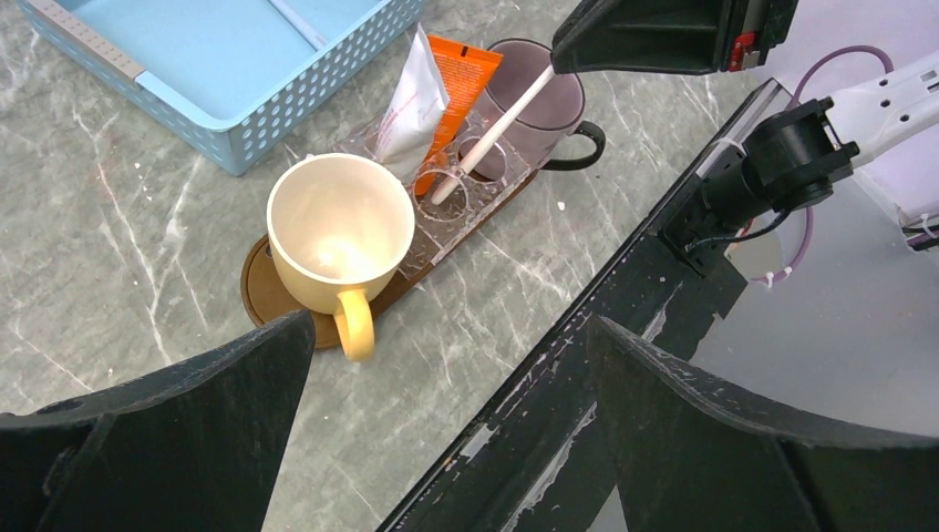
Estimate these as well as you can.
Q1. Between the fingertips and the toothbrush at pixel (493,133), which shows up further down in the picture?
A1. The fingertips.

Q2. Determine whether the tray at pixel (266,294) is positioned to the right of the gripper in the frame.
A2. No.

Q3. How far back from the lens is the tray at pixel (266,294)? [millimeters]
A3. 336 mm.

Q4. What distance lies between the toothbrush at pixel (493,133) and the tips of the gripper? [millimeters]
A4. 195 mm.

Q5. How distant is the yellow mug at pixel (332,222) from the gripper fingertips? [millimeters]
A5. 211 mm.

